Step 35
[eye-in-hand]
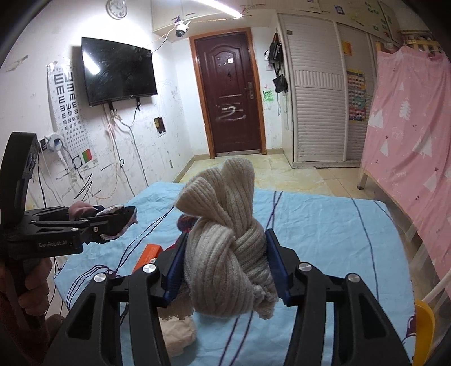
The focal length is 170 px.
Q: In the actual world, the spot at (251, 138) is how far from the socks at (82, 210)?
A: I'd say 2.641 m.
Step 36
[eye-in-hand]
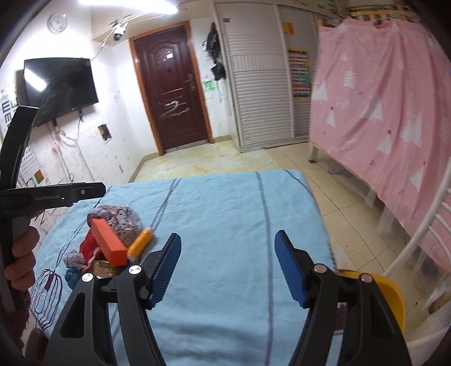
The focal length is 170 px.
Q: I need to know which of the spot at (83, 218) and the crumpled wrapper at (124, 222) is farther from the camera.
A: The spot at (83, 218).
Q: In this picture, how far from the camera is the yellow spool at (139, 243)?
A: About 0.206 m from the camera.
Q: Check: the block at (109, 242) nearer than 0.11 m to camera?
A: no
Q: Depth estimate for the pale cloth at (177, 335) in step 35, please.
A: Somewhere near 0.113 m.
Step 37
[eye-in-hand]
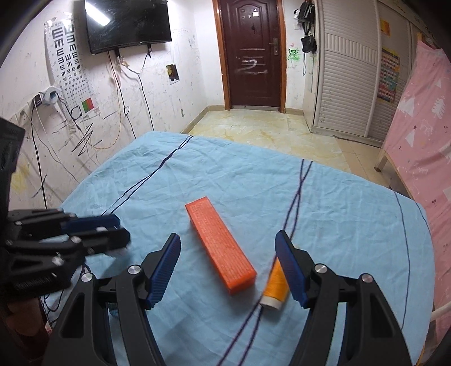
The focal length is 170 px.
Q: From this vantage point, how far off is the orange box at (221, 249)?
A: Roughly 0.130 m.
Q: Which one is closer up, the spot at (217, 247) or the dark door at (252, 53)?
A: It looks like the spot at (217, 247) is nearer.
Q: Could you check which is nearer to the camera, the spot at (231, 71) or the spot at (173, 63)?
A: Closer: the spot at (173, 63)
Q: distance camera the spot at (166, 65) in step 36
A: It's about 1.881 m away.
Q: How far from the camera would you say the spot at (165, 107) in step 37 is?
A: It's 1.457 m away.
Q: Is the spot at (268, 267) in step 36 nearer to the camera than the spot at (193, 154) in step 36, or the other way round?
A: That would be the spot at (268, 267) in step 36.
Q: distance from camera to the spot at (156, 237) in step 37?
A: That's 0.167 m.
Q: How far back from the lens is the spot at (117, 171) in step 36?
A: Approximately 1.714 m.
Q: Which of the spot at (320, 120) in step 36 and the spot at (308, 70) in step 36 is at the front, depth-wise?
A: Looks like the spot at (320, 120) in step 36.
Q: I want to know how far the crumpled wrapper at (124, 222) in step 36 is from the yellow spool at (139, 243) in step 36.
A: About 0.050 m.
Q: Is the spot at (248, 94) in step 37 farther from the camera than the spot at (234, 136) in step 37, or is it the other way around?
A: The spot at (248, 94) in step 37 is farther.
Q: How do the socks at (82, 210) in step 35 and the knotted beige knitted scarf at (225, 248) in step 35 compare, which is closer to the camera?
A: The knotted beige knitted scarf is closer.
